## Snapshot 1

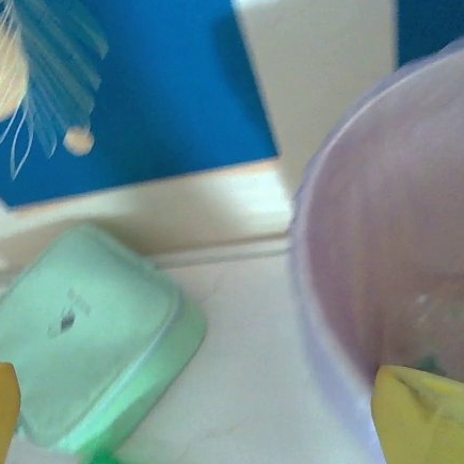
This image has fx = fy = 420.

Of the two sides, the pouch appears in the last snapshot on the left.
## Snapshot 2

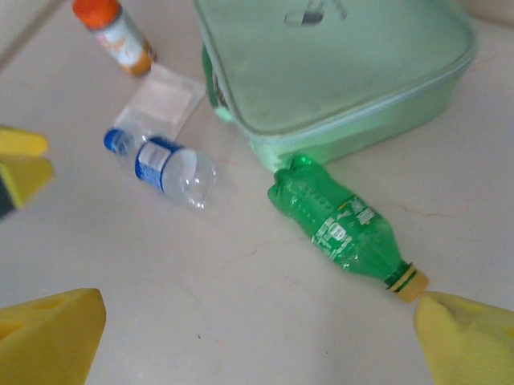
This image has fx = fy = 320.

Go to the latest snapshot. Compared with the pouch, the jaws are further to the left in the image.
